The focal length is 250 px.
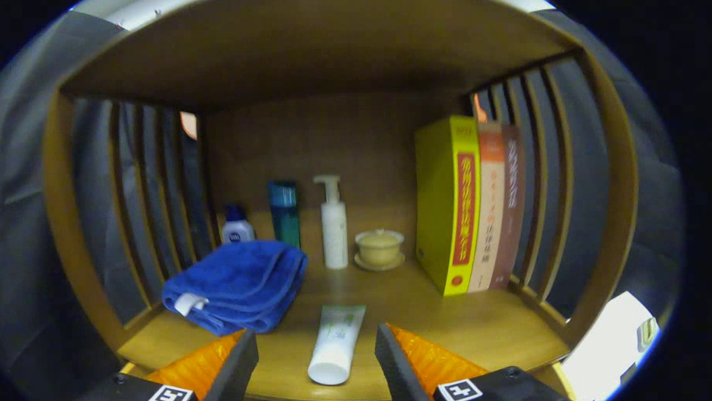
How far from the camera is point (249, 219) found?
1.598ft

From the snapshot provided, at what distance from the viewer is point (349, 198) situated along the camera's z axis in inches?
19.21

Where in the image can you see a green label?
[337, 342]

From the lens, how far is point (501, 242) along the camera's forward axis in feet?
1.058

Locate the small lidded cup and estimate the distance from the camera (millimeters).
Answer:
(380, 247), 419 millimeters

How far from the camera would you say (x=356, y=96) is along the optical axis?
0.451 m

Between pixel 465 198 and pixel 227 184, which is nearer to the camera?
pixel 465 198

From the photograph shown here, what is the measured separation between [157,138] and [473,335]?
0.567 metres

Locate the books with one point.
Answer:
[468, 204]

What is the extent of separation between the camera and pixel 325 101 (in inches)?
17.72

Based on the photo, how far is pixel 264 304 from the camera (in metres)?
0.241

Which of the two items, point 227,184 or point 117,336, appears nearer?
point 117,336

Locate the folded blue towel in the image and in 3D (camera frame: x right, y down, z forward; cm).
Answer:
(240, 286), at (-13.3, 11.2, 25.7)

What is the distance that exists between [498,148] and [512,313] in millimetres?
250

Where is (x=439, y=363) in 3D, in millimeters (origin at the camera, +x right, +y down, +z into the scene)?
(42, 81, 89)

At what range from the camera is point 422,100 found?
452 mm

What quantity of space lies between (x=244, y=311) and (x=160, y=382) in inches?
7.49

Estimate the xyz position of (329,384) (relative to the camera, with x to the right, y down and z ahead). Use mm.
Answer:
(-16, 185, 169)

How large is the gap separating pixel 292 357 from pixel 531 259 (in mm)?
342

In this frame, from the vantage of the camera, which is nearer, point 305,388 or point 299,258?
point 305,388

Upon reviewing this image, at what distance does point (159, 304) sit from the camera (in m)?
0.263

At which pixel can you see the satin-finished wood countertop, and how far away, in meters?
(472,325), 0.255 meters
